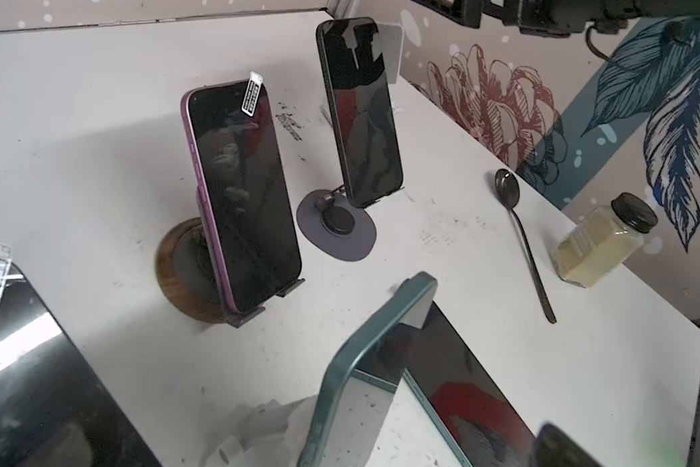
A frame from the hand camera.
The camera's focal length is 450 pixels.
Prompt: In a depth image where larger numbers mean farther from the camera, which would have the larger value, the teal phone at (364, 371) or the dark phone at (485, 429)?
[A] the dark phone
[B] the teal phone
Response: [A]

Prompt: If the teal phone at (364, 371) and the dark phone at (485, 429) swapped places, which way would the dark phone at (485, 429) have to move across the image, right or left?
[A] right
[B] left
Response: [B]

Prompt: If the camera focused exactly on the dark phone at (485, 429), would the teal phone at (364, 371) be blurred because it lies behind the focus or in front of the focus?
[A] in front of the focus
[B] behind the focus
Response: [A]

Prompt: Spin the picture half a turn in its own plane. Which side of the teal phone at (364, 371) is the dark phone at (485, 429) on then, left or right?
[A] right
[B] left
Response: [B]

